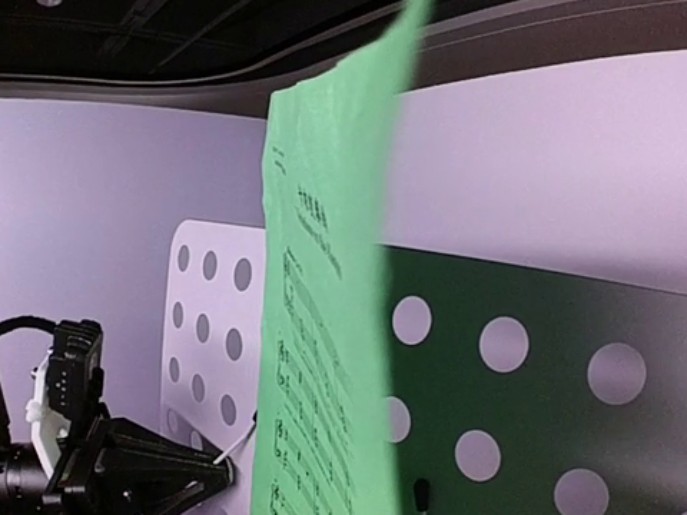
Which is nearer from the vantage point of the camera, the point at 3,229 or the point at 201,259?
the point at 201,259

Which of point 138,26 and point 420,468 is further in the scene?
point 138,26

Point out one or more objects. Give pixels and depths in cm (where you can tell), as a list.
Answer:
- green sheet (328, 374)
- desk (571, 402): 14.3 cm

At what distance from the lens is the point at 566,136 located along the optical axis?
0.508 m

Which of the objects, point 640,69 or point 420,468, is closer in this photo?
point 420,468

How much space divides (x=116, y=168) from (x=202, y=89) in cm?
338.9

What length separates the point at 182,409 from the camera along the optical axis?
34.0cm

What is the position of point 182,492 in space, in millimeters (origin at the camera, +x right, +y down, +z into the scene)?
(-103, 147, 274)

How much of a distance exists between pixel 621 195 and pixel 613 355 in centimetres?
39.5

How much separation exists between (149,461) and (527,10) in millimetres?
2717

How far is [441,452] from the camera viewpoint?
0.577 ft

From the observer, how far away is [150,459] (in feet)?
0.851

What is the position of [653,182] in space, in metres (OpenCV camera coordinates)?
(0.315, -0.082, 0.429)

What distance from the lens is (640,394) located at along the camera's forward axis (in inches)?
5.00

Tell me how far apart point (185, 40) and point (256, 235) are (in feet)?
12.502

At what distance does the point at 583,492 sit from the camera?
0.440 ft

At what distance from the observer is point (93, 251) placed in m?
0.706

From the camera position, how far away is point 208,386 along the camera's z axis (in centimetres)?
31.2
